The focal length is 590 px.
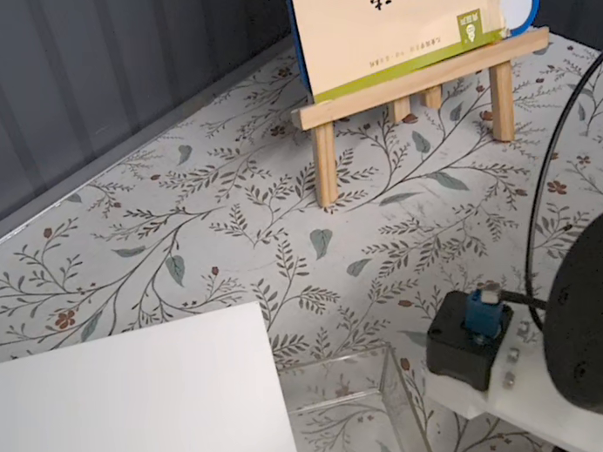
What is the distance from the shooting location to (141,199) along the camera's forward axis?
1.704 ft

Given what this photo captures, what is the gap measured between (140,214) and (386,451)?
0.281 m

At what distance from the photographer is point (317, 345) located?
16.18 inches

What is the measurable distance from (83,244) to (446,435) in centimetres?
31.8

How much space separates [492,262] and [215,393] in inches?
11.63

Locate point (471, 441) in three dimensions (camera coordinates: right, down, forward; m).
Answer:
(0.107, 0.128, 0.358)

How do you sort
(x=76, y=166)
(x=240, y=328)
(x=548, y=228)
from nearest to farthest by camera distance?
(x=240, y=328)
(x=548, y=228)
(x=76, y=166)

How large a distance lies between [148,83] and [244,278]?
24.9cm

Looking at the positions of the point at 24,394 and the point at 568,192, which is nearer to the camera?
the point at 24,394

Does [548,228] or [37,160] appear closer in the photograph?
[548,228]

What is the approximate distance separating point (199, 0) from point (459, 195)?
313 millimetres

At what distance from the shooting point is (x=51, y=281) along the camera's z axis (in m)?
0.458

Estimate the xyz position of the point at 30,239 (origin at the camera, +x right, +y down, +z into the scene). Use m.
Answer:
(-0.227, 0.013, 0.489)

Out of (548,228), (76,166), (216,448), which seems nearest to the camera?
(216,448)

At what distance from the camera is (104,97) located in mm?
571

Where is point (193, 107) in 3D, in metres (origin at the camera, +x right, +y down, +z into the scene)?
(-0.113, -0.111, 0.630)

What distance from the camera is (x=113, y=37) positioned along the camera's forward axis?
1.813 feet

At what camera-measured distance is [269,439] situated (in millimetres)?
211

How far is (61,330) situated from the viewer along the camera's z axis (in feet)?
1.395

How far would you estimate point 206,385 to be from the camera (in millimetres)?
227

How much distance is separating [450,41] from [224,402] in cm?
34.9

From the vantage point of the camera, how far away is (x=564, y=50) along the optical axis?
0.648 meters
